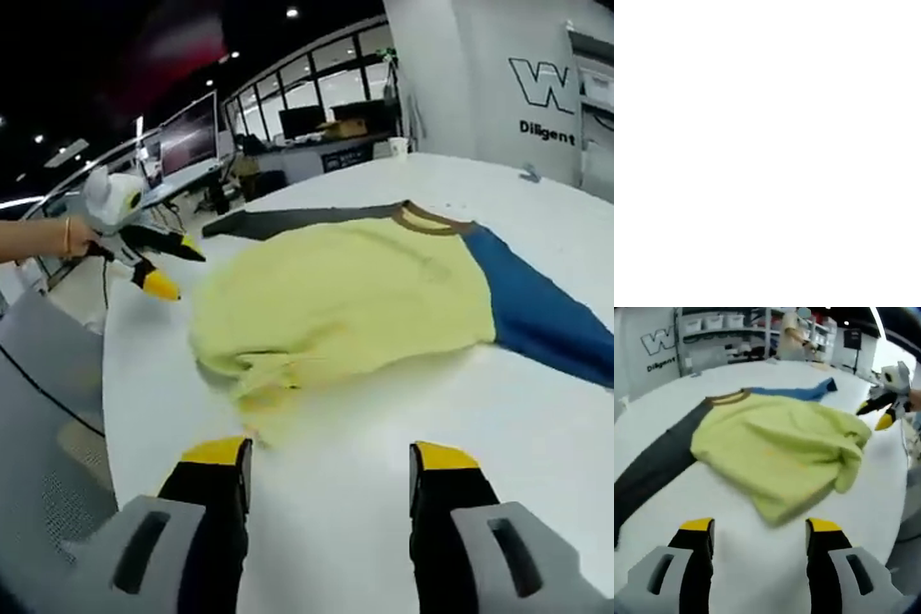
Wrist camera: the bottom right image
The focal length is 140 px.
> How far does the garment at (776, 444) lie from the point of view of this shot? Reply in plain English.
Depth: 8.6 in.
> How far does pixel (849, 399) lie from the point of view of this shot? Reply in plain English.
Depth: 18.5 in.
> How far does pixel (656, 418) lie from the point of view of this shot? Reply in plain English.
Depth: 11.7 in.
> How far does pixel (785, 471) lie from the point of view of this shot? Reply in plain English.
Depth: 7.3 in.
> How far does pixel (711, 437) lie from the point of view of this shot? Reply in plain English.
Depth: 9.0 in.
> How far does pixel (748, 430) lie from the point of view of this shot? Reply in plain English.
Depth: 9.7 in.
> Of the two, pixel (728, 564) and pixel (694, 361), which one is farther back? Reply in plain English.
Pixel (694, 361) is farther.
